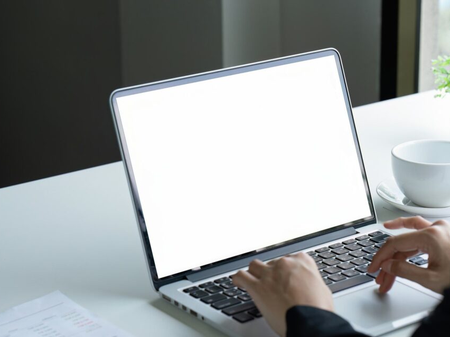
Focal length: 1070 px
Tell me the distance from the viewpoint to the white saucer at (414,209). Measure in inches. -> Depth: 52.1 inches.
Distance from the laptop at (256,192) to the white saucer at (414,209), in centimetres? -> Straight line: 23.4 centimetres.
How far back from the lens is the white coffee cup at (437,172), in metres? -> Roughly 1.301 metres.
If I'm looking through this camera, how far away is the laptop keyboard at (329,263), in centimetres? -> I'd estimate 116.0 centimetres.
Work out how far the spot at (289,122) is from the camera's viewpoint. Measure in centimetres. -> 123.6 centimetres.
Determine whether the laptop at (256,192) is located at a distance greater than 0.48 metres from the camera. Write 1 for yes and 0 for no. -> 1
